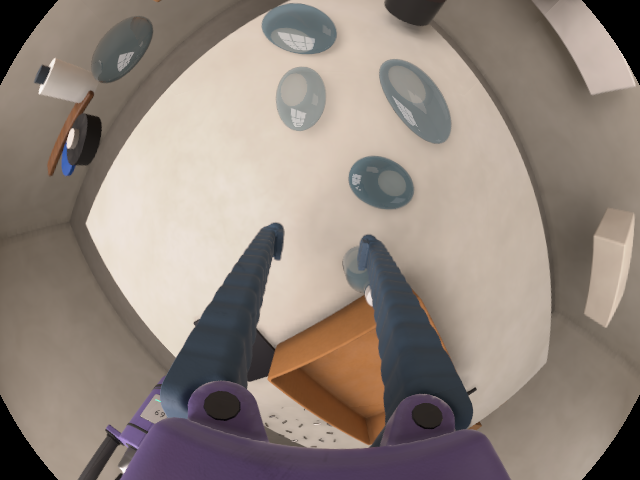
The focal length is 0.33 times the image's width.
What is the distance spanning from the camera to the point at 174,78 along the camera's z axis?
3.049 feet

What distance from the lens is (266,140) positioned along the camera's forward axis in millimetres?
383

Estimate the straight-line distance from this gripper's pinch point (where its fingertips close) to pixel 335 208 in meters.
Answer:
0.132

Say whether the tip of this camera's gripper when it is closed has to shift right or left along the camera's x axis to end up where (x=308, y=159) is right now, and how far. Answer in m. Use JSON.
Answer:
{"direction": "left", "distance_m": 0.024}

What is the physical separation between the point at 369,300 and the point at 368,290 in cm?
1.4

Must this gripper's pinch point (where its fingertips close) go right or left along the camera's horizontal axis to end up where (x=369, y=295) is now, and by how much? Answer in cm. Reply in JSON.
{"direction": "right", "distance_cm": 6.5}

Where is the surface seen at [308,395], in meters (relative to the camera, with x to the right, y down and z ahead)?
(-0.028, 0.378, 0.425)

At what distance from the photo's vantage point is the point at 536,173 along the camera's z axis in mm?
1007

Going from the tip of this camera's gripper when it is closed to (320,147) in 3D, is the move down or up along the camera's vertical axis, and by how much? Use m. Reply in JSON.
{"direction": "up", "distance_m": 0.186}

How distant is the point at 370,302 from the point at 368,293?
1.4 centimetres

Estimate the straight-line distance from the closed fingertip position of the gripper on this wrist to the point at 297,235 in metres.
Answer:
0.130

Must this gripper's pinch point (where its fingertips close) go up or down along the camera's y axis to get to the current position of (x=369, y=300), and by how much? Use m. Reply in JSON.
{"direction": "down", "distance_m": 0.074}

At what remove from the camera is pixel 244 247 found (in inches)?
16.89

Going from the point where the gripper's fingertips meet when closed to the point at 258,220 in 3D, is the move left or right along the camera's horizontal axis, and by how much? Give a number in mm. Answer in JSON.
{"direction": "left", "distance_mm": 126}

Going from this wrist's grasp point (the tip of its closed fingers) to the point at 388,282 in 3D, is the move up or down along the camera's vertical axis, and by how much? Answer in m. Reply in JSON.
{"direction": "down", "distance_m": 0.023}

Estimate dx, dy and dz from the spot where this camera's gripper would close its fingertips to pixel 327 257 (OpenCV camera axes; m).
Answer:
(0.013, 0.027, 0.129)

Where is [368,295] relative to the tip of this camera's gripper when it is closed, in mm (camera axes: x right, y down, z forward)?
(63, 67, -26)

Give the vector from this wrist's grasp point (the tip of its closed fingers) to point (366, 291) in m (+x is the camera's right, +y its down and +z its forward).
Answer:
(0.063, 0.064, -0.016)

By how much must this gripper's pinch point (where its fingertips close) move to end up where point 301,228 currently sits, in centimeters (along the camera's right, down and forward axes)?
(-3.8, -3.1, 11.7)
